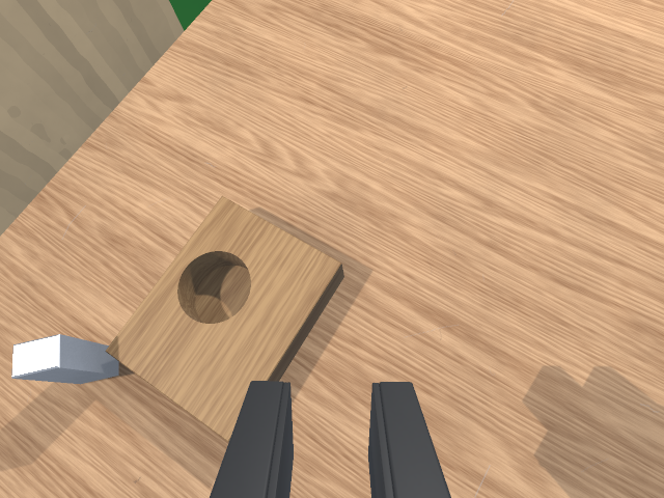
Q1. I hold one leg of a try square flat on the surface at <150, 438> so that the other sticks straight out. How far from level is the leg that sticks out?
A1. 90 degrees.

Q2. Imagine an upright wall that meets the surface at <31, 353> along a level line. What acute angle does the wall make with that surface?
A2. 90 degrees.

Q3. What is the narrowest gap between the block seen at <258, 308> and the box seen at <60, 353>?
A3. 0.007m.

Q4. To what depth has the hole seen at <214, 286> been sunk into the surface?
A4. 0.026m.

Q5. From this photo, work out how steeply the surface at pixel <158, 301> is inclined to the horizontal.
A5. 0 degrees.

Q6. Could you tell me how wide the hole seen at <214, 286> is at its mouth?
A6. 0.041m.

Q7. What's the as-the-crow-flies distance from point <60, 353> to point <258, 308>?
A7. 0.095m.

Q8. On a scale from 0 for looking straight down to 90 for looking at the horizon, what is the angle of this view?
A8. 21 degrees.

